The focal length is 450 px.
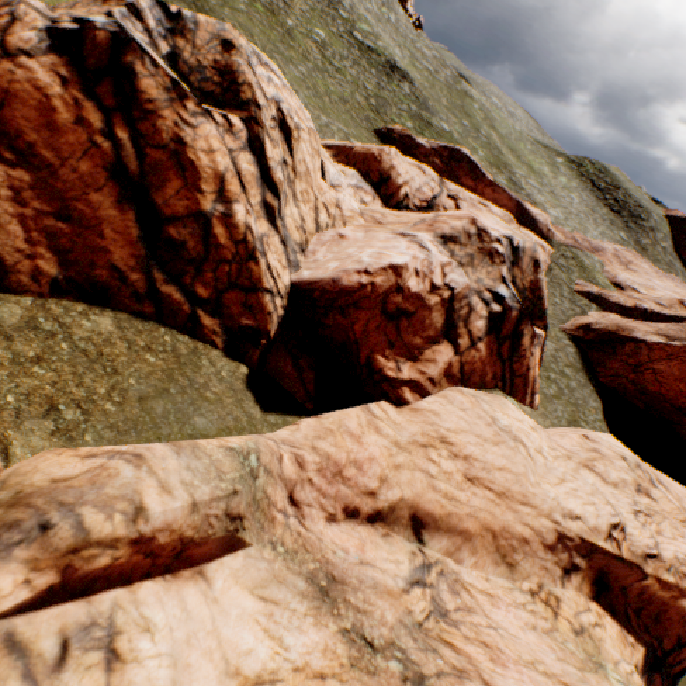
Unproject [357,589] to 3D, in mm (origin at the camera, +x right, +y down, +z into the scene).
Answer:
(367, 6340, 11022)

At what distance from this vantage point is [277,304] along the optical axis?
648 inches

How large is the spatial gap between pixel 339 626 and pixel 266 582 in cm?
203

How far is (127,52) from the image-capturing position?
574 inches

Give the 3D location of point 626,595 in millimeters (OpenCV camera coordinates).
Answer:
(9432, 8470, 14838)

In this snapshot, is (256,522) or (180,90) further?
(180,90)

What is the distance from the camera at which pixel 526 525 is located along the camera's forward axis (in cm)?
1492

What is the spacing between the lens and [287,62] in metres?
36.3

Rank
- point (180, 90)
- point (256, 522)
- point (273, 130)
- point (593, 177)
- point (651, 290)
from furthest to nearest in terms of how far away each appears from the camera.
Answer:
point (593, 177) → point (651, 290) → point (273, 130) → point (180, 90) → point (256, 522)

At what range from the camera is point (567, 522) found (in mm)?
15432

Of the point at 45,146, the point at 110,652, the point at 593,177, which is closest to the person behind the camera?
the point at 110,652

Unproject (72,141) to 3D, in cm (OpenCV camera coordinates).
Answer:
(-821, -604, 1378)

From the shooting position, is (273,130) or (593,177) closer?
(273,130)

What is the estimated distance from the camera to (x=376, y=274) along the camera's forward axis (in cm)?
1668

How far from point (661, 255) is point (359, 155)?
49.6 metres

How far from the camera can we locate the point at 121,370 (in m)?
13.0

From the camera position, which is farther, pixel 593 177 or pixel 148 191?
pixel 593 177

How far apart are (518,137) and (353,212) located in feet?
164

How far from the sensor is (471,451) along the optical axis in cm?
1592

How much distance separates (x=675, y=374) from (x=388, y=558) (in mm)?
24703

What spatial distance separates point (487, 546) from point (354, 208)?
17.4 meters

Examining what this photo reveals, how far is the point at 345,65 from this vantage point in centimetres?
4378

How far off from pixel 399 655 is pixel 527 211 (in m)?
38.7
